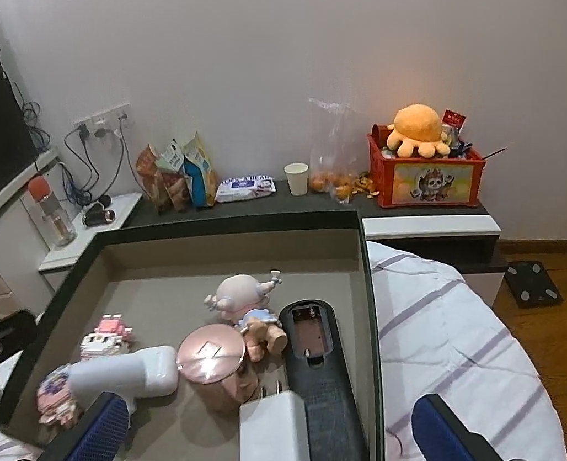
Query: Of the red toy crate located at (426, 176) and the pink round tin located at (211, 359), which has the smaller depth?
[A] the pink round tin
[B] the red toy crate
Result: A
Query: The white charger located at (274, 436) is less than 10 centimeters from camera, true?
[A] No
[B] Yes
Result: A
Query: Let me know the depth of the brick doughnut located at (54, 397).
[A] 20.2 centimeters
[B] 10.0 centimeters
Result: A
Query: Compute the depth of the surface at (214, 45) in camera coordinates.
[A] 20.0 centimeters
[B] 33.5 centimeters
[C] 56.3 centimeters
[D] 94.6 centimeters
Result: D
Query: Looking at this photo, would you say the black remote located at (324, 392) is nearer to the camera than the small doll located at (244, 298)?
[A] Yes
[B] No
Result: A
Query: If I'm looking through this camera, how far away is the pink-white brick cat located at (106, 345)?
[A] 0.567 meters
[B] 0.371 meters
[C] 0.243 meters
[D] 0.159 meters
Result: C
